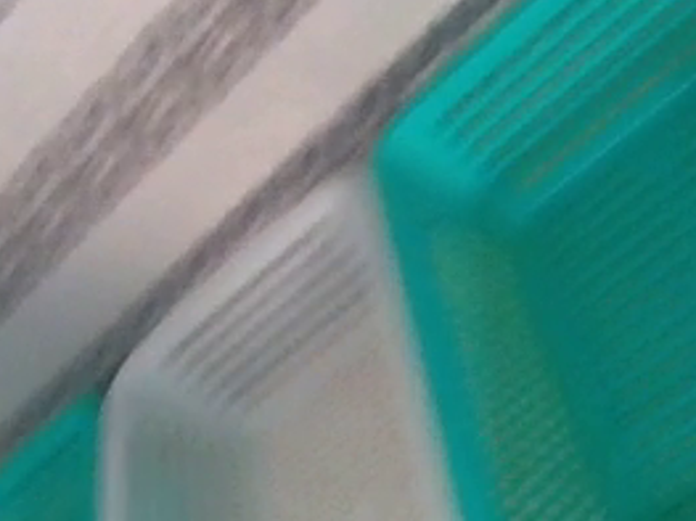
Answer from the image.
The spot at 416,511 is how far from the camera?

I'd say 0.618 metres.

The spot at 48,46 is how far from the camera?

I'd say 0.633 metres.

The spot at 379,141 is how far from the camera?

I'd say 0.635 metres.

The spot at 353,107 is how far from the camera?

I'd say 0.696 metres.

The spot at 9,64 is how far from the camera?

I'd say 0.638 metres.

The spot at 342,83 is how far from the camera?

I'd say 0.681 metres.

